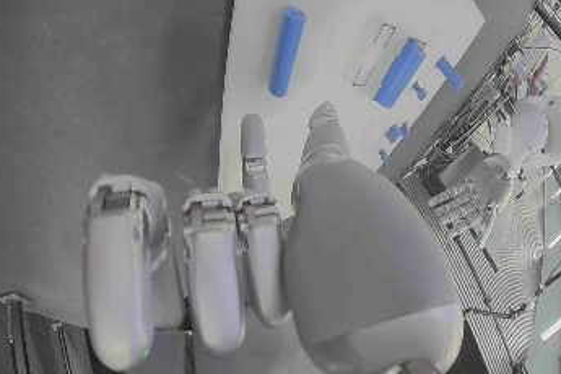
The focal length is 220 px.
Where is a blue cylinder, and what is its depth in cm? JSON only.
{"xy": [293, 20], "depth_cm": 11.9}
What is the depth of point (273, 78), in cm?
14.9
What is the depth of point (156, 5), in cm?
8.8
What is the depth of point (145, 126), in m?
0.132
